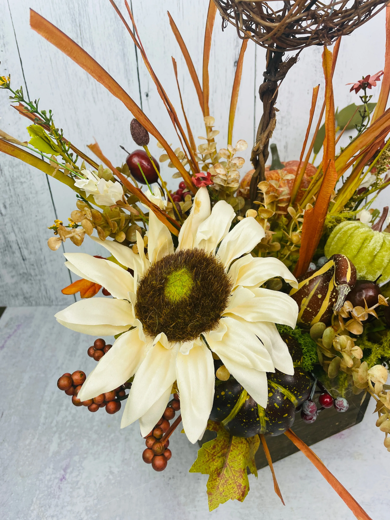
Operator: How far does the camera sit from the dark speckled gourd at (276, 406), in inches? Just the number.
Robot: 15.4
Operator: How far do you reckon the cream flower petal at (195, 389) is from the wooden box planter at (309, 431), in inches? Just the number.
Robot: 7.8
Operator: Is the white sunflower at (184, 314) at less than 9 inches from the camera? Write 1 for yes and 0 for no.
Robot: 0
Operator: Tell me how far into the scene the cream flower petal at (195, 389) sits, measured from the camera. Use inches. Just the number.
Robot: 13.8
Operator: Tell me how far into the scene the sunflower brown center at (182, 296) sits, measured from the camera. Use inches. Just the number.
Robot: 15.0
Operator: How far is the dark speckled gourd at (276, 406) to the sunflower brown center at (182, 296), in inches? Just the number.
Robot: 4.6
